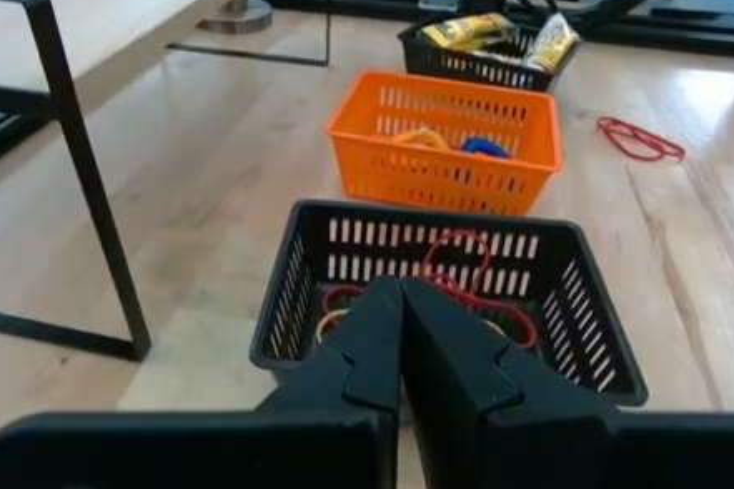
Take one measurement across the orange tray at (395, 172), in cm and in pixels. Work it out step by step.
Actual size ≈ 15.8 cm
Edge pixels: (327, 129), (562, 159)
Size in pixels = √((562 - 327)² + (159 - 129)²) = 237 px
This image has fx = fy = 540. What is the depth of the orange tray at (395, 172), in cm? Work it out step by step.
Depth = focal length · actual size / size in pixels = 540 · 15.8 / 237 = 36.0 cm
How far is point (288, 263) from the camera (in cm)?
27.4
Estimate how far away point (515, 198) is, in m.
0.362
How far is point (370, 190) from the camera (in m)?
0.394
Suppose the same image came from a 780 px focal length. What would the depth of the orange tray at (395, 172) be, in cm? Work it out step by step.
Depth = focal length · actual size / size in pixels = 780 · 15.8 / 237 = 52.0 cm
